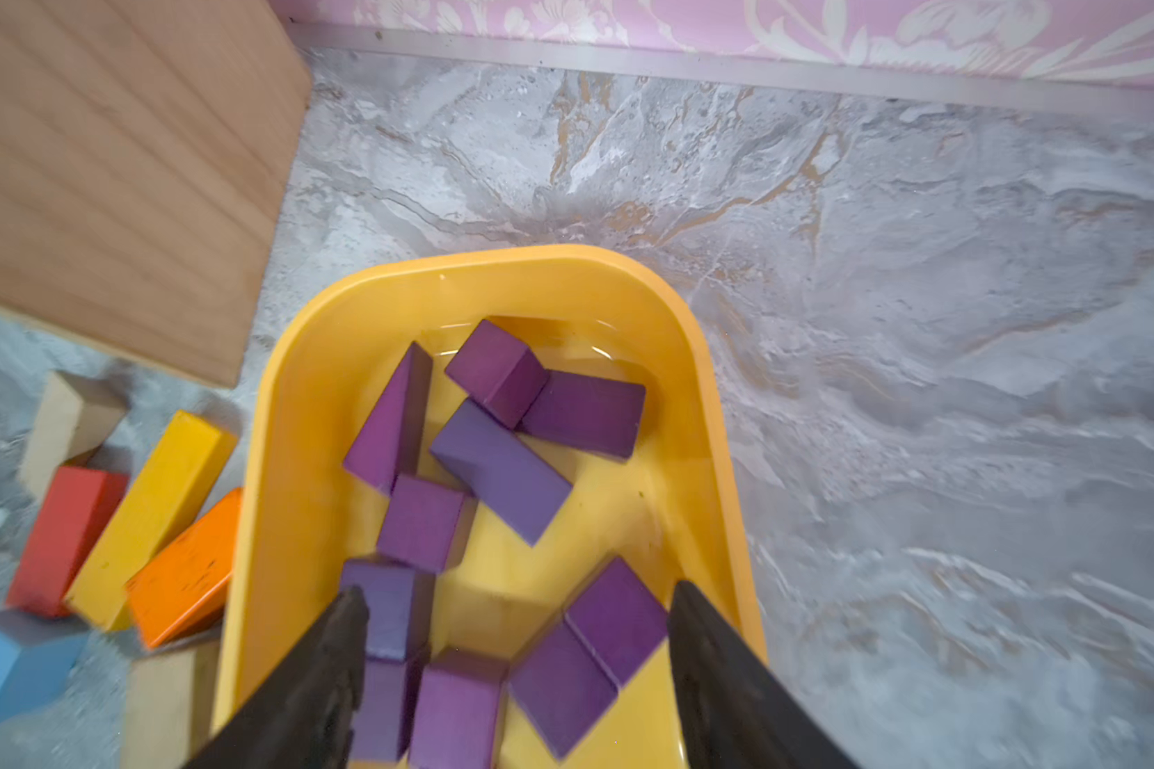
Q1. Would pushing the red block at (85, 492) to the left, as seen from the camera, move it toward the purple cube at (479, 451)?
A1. no

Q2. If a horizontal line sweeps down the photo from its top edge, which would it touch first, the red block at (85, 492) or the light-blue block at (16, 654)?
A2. the red block

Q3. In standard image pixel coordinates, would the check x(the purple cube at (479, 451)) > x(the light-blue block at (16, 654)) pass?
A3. yes

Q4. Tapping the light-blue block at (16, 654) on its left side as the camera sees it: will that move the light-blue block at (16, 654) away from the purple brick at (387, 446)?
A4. no

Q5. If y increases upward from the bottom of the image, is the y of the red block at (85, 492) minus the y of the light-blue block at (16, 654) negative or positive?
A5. positive

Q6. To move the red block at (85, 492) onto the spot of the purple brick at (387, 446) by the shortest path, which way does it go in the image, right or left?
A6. right

